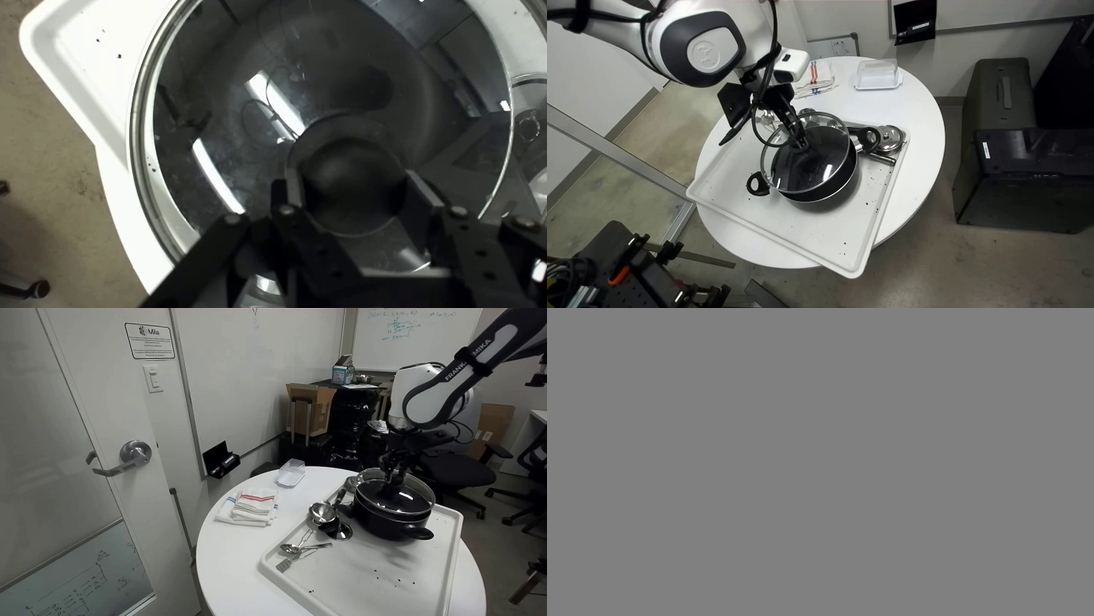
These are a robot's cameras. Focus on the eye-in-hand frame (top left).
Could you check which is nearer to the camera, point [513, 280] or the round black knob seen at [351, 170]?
point [513, 280]
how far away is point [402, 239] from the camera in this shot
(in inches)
about 7.9 inches
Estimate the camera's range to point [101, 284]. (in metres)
about 1.437 metres
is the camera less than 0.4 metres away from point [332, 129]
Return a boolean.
true
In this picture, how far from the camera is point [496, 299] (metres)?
about 0.077 metres
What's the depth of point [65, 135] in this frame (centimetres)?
about 125.6 centimetres
